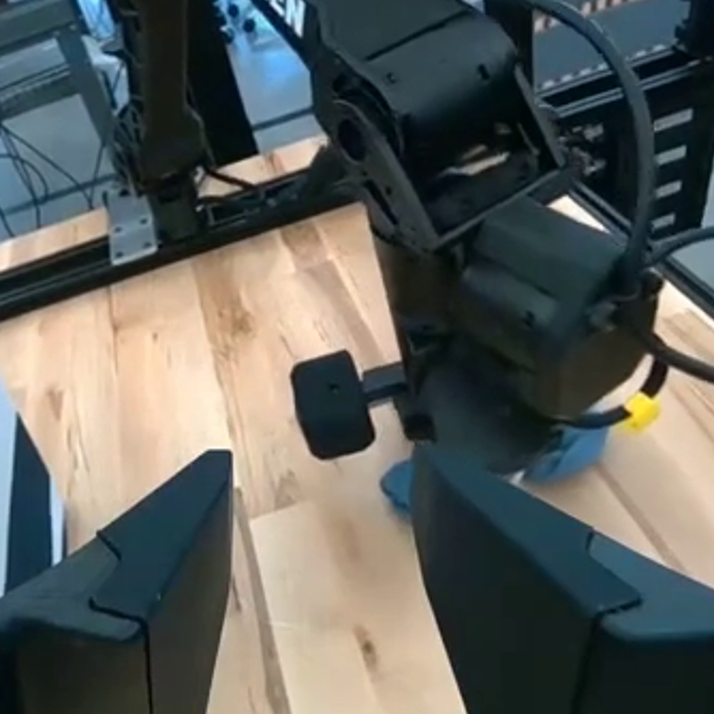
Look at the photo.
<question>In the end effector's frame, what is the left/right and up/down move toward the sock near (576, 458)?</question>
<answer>right by 18.6 cm; down by 15.4 cm</answer>
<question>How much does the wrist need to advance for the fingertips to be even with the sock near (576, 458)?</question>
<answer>about 29.6 cm</answer>
